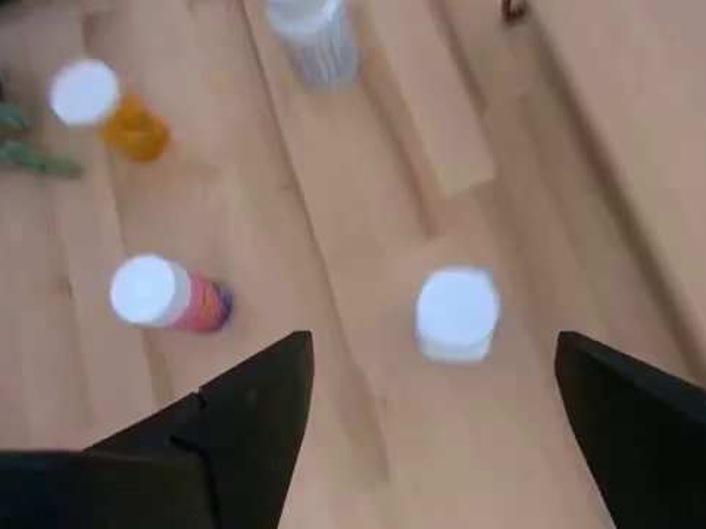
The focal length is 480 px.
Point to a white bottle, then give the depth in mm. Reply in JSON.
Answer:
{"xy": [455, 312], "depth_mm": 228}

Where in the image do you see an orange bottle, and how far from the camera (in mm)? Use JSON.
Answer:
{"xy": [116, 113], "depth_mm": 331}

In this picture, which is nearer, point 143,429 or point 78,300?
point 143,429

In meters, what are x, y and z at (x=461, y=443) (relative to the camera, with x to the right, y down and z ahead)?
(0.068, 0.111, 0.293)

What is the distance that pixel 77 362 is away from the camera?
1.170 ft

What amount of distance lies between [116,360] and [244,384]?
0.313 metres

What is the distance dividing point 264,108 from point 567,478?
1.091ft

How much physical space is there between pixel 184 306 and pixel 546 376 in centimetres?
22.2

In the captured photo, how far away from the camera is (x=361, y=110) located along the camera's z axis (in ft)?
1.177

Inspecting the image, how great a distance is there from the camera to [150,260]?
27.5 cm

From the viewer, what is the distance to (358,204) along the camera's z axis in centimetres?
34.2

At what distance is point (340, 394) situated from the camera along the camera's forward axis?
0.315 m

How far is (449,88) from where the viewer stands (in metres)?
0.349

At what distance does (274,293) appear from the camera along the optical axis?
0.340 m

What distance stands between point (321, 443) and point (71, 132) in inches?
12.47

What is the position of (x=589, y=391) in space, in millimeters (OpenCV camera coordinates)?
(46, 25, 88)

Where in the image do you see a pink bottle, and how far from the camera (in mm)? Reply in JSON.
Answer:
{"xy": [171, 294], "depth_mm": 268}

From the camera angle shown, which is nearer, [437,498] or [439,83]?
[437,498]

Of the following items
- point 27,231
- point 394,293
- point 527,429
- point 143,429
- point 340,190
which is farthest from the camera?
point 27,231

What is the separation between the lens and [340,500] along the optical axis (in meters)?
0.300
